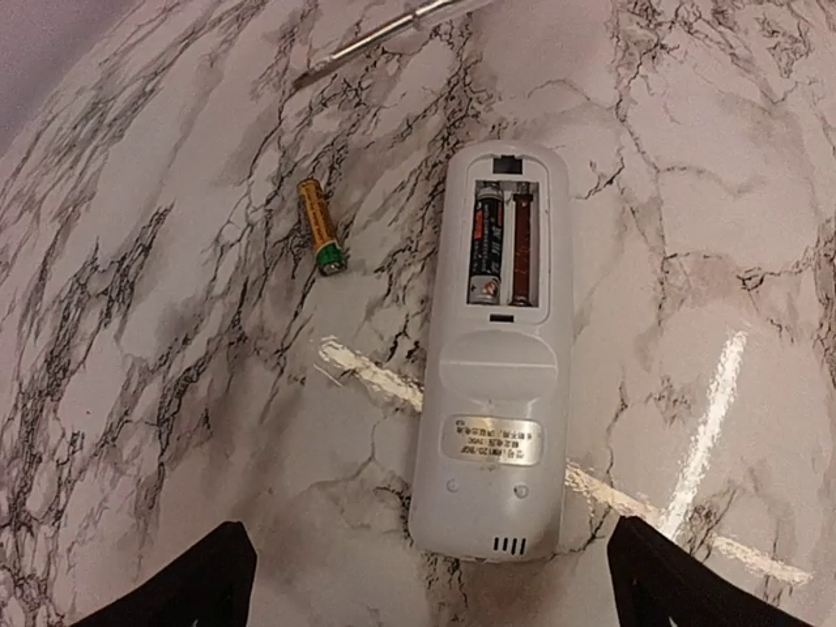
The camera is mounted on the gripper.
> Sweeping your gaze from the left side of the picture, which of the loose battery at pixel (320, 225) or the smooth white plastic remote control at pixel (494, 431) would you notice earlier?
the loose battery
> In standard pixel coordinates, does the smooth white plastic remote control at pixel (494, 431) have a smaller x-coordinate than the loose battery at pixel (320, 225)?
no
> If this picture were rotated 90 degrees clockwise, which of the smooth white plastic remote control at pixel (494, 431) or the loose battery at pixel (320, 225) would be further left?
the smooth white plastic remote control
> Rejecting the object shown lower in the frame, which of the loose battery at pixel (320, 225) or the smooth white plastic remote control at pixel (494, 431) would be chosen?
the loose battery
